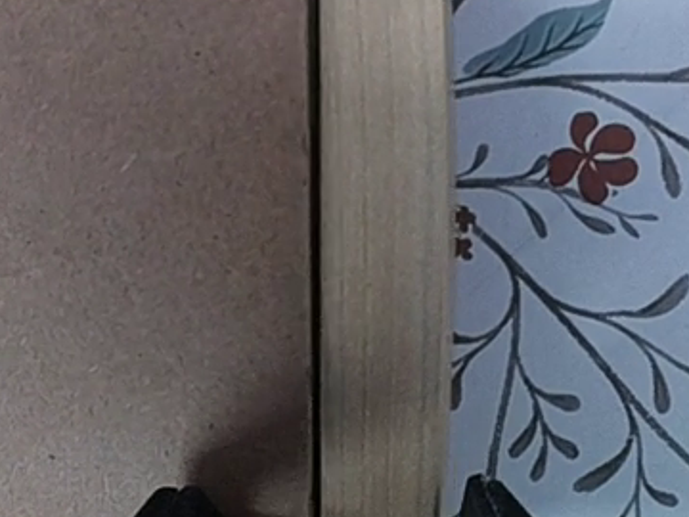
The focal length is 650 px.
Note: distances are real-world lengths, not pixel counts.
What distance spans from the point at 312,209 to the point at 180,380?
3.7cm

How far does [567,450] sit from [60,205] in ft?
0.33

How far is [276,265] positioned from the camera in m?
0.10

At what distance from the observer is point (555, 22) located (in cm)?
10.5

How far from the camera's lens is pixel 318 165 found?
0.10m

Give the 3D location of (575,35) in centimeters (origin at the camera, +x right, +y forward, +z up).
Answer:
(4.1, 10.4, 3.8)

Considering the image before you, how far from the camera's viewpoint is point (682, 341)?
10.6cm

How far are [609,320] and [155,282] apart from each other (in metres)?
0.08

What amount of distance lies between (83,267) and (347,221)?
0.156ft

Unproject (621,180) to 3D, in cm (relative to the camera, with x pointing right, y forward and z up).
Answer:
(4.8, 10.6, 1.2)

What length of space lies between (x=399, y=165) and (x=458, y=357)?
38mm

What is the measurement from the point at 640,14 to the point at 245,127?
71 millimetres

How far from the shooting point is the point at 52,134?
107 millimetres

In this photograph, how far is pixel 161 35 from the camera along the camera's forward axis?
0.10 metres

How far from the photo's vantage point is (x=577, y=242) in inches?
4.27

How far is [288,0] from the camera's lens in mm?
98

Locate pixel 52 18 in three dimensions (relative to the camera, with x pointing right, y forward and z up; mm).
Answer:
(-54, 106, 43)

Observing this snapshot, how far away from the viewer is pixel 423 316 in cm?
10.0
